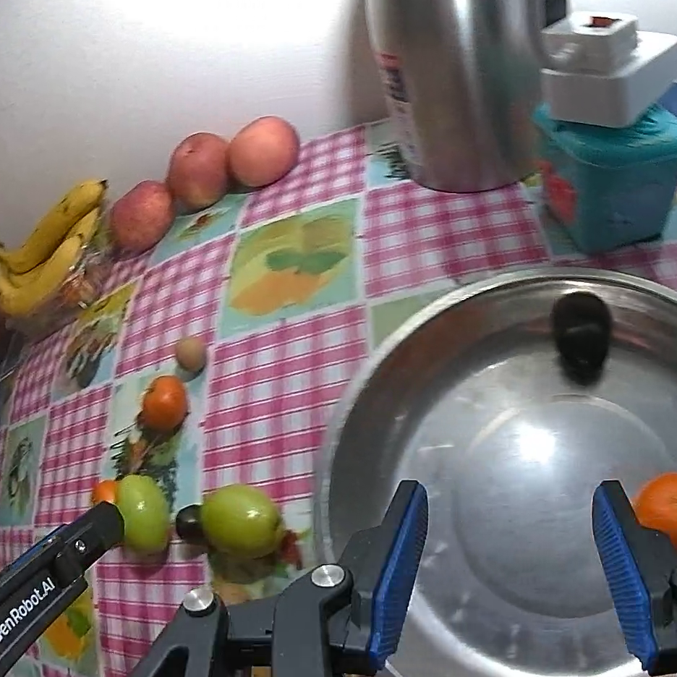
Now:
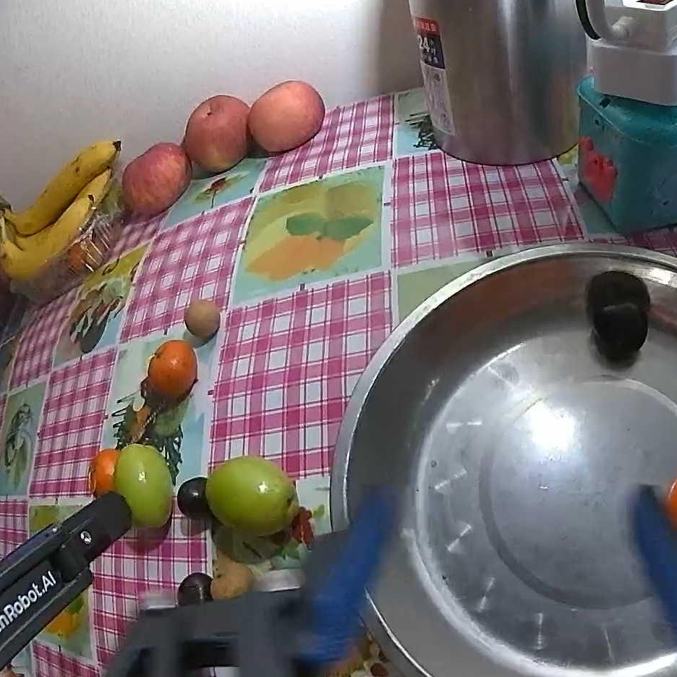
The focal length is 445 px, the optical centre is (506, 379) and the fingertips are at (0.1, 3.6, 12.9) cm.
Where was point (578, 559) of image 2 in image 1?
[549, 572]
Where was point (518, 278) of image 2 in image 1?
[485, 304]
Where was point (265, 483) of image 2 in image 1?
[254, 508]
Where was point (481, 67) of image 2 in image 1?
[443, 98]
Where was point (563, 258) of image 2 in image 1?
[528, 283]
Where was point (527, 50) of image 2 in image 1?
[487, 79]
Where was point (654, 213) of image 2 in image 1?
[615, 233]
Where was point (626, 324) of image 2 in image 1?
[587, 345]
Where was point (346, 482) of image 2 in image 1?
[327, 505]
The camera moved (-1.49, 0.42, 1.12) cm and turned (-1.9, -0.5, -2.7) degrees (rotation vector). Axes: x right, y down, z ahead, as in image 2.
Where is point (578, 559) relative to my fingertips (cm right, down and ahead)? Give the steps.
Match in image 1: (549, 572)
Lens distortion: too large to triangulate
Depth by eye ≈ 18.7 cm
Right of the camera ≈ 3.3 cm
Down from the camera ≈ 8.1 cm
From the fingertips = (right, down, depth) - fingertips = (3.3, 8.1, 18.7) - (0.1, 3.6, 12.9) = (3.2, 4.5, 5.8) cm
Between the fingers? no
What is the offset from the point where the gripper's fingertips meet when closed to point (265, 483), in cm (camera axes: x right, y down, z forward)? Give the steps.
Match in image 1: (254, 508)
Lens distortion: too large to triangulate
Depth by eye ≈ 17.8 cm
Right of the camera ≈ -11.0 cm
Down from the camera ≈ 4.8 cm
From the fingertips = (right, down, depth) - fingertips = (-11.0, 4.8, 17.8) - (0.1, 3.6, 12.9) = (-11.1, 1.2, 4.9) cm
Between the fingers? no
